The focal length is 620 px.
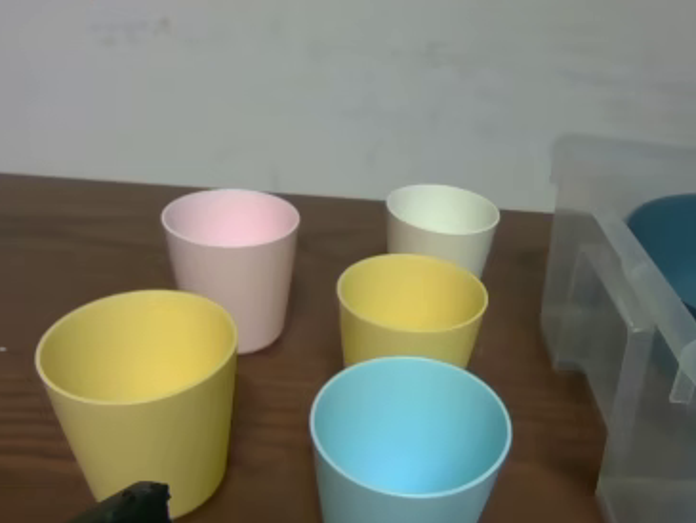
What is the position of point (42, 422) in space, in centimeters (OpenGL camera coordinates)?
(-15.4, -8.3, -34.3)

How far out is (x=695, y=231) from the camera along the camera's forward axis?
0.376 m

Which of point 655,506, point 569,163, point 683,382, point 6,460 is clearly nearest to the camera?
point 683,382

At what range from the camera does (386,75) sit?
55.9 cm

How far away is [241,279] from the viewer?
1.189 feet

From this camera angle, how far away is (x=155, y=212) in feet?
1.852

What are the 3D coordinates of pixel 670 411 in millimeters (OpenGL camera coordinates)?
(113, -53, -201)

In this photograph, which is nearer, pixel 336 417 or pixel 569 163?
pixel 336 417

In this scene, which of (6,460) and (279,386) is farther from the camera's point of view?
(279,386)

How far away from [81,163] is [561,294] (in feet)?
1.487

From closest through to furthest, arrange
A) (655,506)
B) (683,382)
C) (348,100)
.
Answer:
(683,382), (655,506), (348,100)

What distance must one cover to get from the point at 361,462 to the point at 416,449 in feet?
0.083

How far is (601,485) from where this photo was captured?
0.922ft

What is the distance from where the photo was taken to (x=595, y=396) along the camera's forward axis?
0.354 m

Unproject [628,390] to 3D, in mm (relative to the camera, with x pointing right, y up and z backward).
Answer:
(115, -53, -237)

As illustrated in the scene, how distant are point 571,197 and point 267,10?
0.327m

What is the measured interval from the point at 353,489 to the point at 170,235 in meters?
0.198

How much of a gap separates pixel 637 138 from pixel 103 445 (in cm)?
52.7

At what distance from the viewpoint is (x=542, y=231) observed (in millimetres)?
579

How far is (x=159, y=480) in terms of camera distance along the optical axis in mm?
267

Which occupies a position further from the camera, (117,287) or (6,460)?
(117,287)

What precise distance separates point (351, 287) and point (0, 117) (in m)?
0.424

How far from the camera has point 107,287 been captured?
45.8 centimetres
